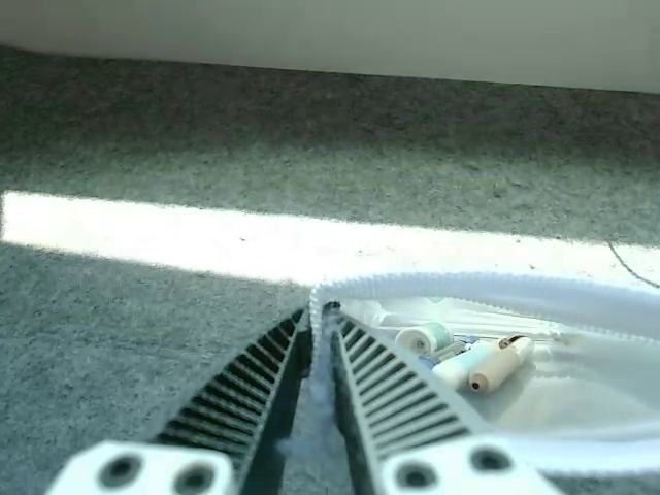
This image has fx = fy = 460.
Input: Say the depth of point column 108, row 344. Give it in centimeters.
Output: 25.8
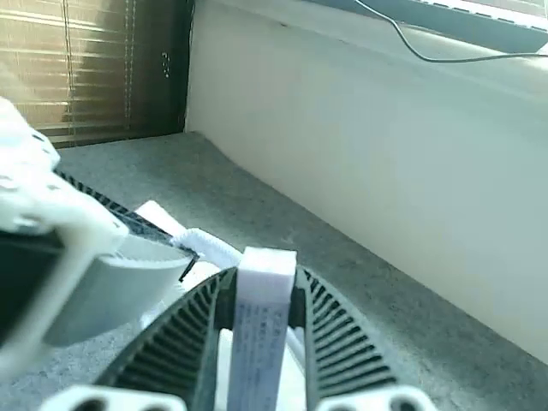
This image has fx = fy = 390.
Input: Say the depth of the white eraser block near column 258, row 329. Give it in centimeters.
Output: 12.0
